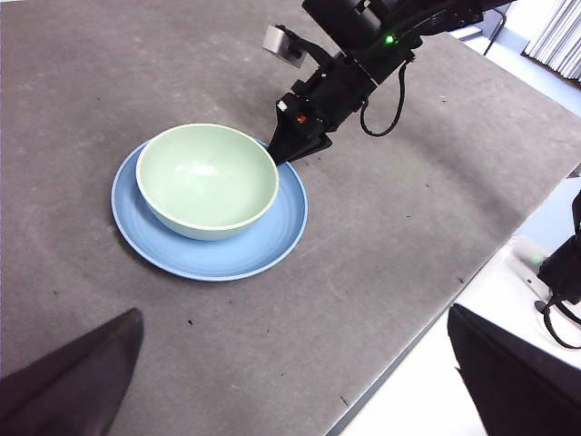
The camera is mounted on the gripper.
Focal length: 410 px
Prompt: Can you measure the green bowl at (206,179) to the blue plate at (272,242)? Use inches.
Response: 4.2 inches

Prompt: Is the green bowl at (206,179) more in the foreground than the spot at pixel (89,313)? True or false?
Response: False

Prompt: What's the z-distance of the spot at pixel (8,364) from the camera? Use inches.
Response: 13.0 inches

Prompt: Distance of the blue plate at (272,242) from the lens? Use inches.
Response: 18.0 inches

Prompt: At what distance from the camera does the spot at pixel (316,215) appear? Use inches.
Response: 20.1 inches

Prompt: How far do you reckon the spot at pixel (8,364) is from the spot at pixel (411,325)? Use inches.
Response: 14.6 inches

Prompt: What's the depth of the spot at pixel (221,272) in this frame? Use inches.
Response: 16.5 inches

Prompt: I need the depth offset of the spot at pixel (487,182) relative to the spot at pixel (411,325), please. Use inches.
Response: 8.0 inches

